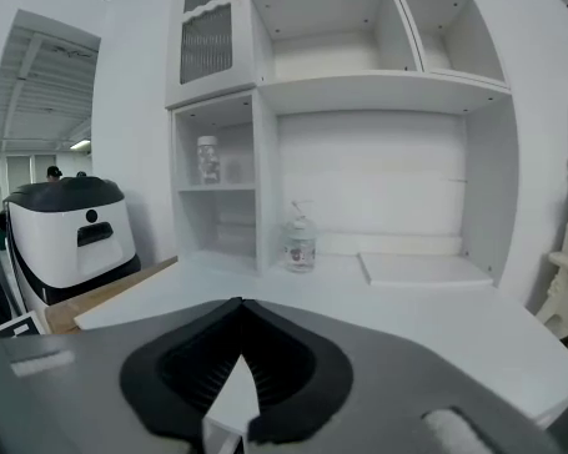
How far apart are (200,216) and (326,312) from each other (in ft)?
1.65

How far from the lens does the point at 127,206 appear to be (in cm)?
87.6

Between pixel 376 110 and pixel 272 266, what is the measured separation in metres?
0.61

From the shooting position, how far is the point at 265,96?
436 mm

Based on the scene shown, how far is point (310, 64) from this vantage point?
1.757 feet

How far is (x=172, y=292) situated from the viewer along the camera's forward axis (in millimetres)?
400

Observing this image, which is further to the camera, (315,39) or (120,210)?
(120,210)

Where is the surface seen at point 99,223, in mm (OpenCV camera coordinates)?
(-720, 4, 526)

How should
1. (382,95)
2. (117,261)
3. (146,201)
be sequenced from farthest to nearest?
(146,201) > (117,261) > (382,95)

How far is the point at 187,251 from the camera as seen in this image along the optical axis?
0.57 metres

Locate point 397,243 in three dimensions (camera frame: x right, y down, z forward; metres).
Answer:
(0.395, 0.062, 0.636)

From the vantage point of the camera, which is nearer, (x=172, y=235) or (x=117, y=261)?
(x=117, y=261)

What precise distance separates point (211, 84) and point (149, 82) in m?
0.68

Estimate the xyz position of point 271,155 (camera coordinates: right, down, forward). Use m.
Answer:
(-0.032, -0.209, 0.526)

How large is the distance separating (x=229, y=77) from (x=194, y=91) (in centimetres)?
11.0

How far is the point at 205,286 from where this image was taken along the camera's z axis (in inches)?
17.63

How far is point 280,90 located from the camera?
0.41 meters

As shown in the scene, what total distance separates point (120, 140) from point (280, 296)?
1.21 metres

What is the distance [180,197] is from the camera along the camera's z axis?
51.1cm

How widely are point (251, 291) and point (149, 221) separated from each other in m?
0.78

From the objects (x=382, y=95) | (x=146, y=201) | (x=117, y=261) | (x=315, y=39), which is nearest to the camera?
(x=382, y=95)

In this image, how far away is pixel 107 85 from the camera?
0.70m

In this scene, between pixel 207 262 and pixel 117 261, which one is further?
pixel 117 261
